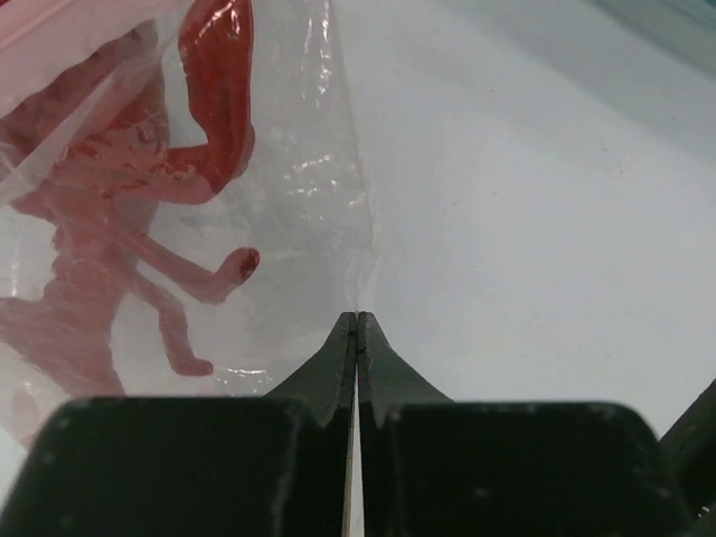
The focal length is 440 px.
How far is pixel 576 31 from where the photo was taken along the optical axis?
19.6cm

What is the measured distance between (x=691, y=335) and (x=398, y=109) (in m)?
0.186

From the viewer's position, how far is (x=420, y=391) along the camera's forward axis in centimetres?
8.3

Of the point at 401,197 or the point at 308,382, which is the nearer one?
the point at 308,382

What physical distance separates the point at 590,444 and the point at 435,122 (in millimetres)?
198

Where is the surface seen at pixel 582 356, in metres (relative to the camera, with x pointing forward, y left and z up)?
(0.224, -0.118, -0.045)

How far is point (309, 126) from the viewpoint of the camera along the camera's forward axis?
218mm

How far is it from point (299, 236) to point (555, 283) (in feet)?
0.437

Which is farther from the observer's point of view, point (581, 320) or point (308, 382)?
point (581, 320)

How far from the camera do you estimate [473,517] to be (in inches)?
1.12

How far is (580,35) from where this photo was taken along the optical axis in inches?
7.71

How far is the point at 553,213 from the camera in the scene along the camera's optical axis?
8.34 inches

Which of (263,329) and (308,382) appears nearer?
(308,382)

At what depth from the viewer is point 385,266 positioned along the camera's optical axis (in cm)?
22.6

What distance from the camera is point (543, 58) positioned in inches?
7.84

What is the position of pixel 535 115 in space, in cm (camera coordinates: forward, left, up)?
(20.4, -8.5, 7.3)

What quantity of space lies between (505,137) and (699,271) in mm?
117

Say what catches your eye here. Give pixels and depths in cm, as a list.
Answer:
- zip-top bag (302, 224): 22.6 cm
